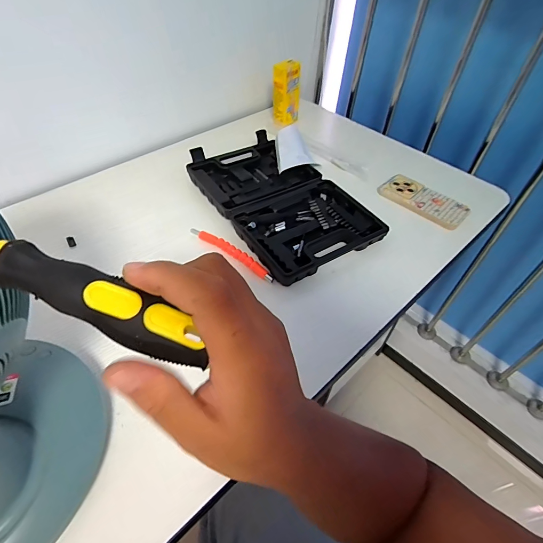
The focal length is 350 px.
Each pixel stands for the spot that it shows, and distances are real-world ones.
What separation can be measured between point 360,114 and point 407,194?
0.534 meters

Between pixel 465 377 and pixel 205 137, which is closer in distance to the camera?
pixel 205 137

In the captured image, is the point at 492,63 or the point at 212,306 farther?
the point at 492,63

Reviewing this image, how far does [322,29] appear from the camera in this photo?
0.930 metres

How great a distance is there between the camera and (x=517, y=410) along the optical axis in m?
1.084

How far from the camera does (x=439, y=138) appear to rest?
967mm

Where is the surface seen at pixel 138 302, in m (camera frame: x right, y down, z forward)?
(-0.056, 0.013, 0.148)

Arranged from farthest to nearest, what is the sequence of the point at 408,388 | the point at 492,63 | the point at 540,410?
1. the point at 408,388
2. the point at 540,410
3. the point at 492,63

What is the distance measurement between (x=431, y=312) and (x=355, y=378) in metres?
0.374

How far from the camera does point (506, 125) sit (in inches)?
31.97

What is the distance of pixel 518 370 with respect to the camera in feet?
3.654

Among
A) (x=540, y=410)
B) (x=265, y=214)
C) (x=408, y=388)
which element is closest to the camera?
(x=265, y=214)

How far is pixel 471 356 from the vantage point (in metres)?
1.193

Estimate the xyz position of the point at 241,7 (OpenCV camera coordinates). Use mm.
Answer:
(-68, -608, 804)

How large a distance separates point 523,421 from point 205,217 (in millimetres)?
1149

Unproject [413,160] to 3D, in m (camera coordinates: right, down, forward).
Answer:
(0.343, -0.267, 0.843)

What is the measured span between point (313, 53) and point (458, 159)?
1.591 ft

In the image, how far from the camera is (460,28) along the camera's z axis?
73.2 centimetres

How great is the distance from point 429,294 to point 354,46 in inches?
32.30

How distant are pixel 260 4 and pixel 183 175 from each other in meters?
0.491

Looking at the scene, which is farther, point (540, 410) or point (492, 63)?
point (540, 410)

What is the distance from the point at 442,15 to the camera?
0.764 m

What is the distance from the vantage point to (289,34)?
0.883 meters
